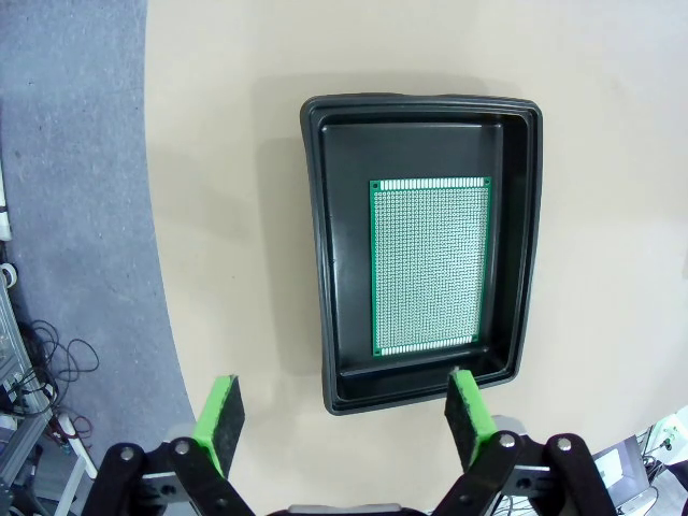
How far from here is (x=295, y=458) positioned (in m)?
0.288

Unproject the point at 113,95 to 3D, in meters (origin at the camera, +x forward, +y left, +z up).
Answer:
(0.871, 0.641, 0.468)

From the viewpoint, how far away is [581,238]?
0.855ft

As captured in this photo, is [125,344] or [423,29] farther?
[125,344]

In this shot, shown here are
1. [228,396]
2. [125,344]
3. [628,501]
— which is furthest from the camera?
[125,344]

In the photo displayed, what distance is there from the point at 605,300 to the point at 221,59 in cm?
34.7

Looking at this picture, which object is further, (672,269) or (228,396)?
(672,269)

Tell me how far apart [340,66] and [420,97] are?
0.052 m

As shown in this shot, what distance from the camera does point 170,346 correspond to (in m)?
1.168

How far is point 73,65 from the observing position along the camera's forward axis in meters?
0.810

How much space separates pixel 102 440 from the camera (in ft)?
4.154

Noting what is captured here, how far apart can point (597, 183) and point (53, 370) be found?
162.4cm

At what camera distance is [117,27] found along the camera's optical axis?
2.643 feet

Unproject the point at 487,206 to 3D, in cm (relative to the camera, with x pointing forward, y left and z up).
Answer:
(23.7, -9.3, 3.6)

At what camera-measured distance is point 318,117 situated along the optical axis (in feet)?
0.583

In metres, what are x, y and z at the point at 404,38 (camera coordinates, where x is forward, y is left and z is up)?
(0.197, -0.035, 0.131)

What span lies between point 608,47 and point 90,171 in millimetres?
1180

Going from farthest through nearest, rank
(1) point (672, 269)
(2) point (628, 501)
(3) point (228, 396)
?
(2) point (628, 501) > (1) point (672, 269) > (3) point (228, 396)

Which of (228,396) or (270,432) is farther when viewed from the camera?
(270,432)

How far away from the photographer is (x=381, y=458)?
0.302 metres

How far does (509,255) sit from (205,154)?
198mm

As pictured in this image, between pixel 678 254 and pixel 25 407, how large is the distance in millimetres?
1739

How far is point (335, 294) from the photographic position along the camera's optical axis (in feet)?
0.782
